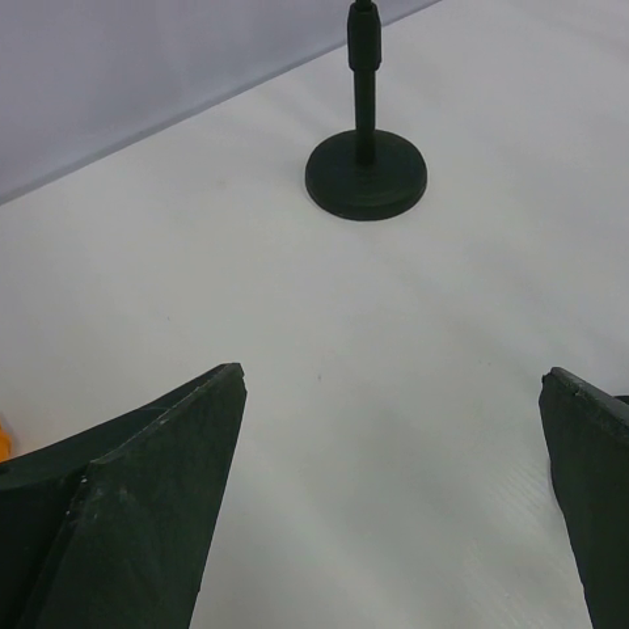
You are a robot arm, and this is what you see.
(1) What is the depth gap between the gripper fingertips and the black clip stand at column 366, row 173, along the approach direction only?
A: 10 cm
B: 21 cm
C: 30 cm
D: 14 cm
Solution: C: 30 cm
